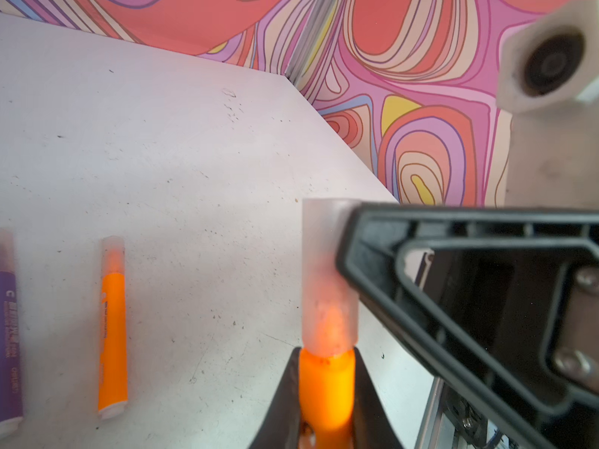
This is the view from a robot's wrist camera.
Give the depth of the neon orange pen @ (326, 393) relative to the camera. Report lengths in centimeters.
Maybe 6.1cm.

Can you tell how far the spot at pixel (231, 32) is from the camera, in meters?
It's about 0.600m away.

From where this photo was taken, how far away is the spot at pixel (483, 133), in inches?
About 20.7in from the camera.

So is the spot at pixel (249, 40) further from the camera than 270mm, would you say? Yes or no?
yes

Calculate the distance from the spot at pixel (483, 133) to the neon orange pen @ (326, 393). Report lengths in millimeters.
Best guess: 660mm.

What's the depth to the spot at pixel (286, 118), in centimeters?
Depth: 59.5cm.

